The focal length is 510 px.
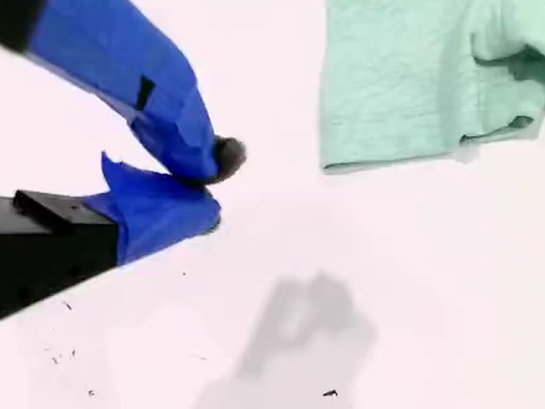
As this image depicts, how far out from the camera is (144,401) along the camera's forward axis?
0.187 meters

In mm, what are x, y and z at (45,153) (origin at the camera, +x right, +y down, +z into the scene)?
(-104, -23, 226)

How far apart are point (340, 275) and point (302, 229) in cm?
2.0

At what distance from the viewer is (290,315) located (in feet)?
0.546

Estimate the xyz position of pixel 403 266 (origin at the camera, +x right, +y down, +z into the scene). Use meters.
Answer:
(0.039, 0.019, 0.153)

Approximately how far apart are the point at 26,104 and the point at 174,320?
0.133m

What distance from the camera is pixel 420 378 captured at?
0.482 feet

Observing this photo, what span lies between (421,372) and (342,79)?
9.1 centimetres

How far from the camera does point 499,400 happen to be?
0.138m

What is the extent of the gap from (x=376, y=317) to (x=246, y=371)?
49 millimetres

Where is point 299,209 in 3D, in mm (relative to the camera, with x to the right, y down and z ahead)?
(9, 2, 169)

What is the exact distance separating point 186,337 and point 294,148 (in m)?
0.079

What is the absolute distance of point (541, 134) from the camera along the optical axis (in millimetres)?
140

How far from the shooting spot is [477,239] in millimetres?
144

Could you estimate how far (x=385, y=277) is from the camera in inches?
6.08

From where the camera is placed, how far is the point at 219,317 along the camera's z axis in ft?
0.584

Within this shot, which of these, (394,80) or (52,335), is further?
(52,335)

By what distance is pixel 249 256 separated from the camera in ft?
0.576
